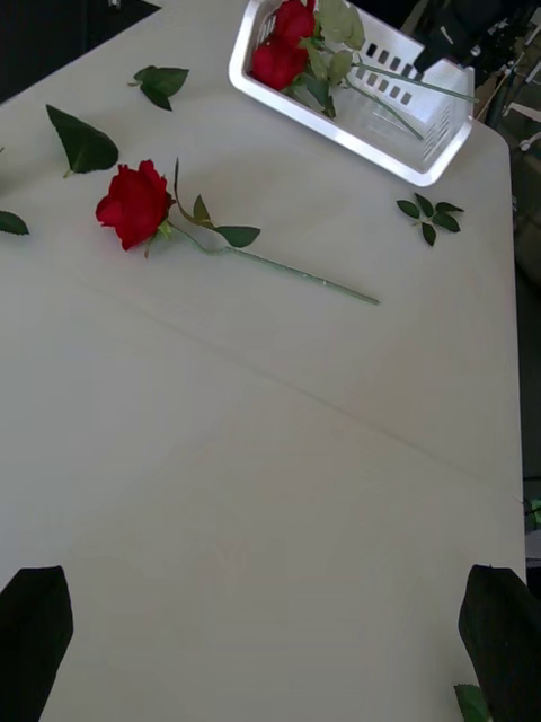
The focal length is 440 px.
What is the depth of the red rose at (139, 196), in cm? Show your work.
Physical size ≈ 7.3 cm
Endpoints: (108, 226), (162, 176)
Apparent size = √((162 − 108)² + (226 − 176)²) = 74 px
Distance from the camera = focal length × physical size ÷ apparent size = 440 × 7.3 ÷ 74 = 43.4 cm
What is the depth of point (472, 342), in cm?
57.9
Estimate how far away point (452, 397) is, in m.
0.52
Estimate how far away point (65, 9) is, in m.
2.00
